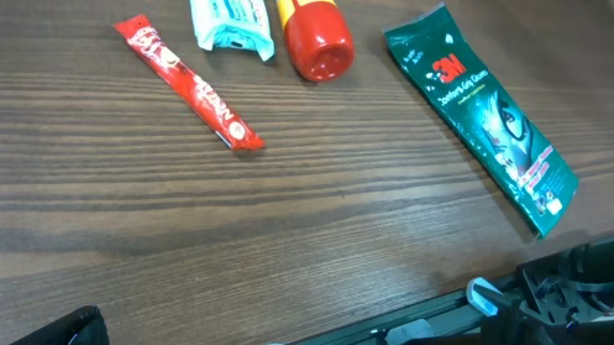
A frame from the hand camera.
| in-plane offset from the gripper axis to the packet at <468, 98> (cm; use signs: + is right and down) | 19.5, 4.2 |
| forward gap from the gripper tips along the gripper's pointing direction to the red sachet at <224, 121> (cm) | 24.7 |
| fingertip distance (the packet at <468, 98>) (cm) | 44.1 |
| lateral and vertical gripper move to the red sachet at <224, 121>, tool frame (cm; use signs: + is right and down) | -6.3, 2.6 |
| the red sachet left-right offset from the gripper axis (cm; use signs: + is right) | -6.3 |
